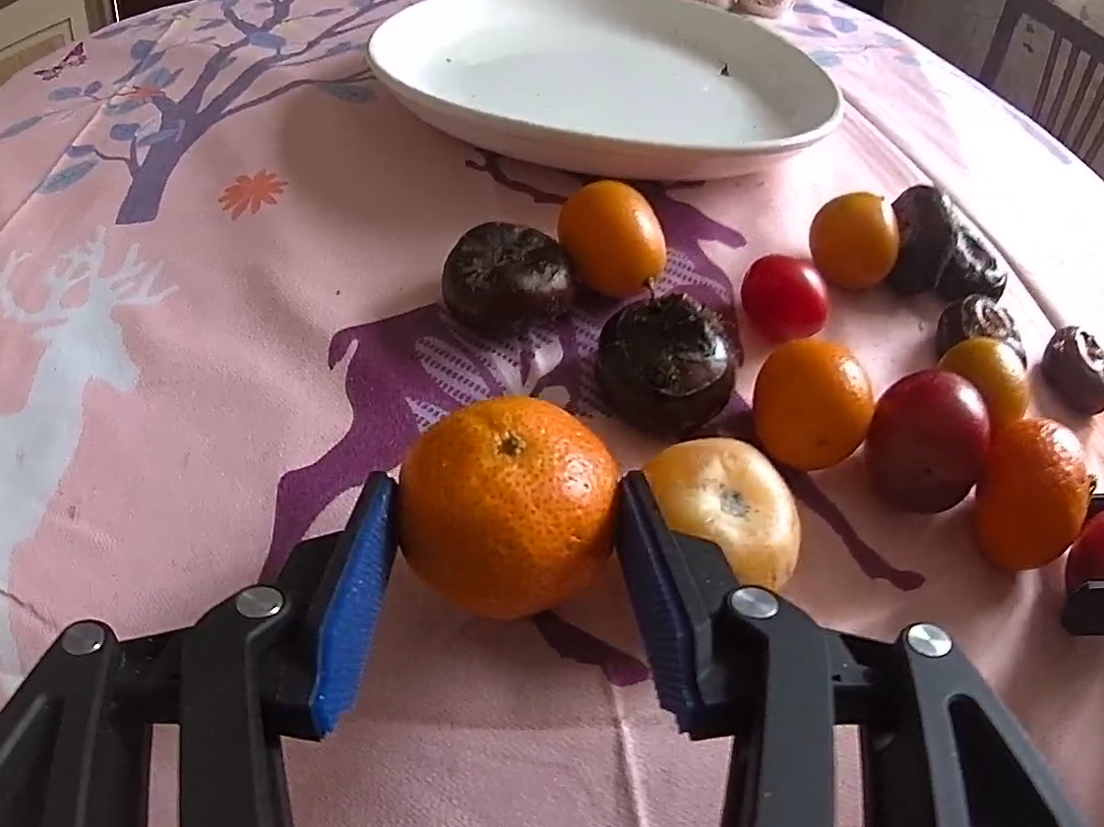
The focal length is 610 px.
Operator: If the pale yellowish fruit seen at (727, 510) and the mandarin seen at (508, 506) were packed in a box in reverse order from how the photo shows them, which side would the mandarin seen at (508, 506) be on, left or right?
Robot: right
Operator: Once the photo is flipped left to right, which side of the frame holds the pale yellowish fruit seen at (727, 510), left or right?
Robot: left
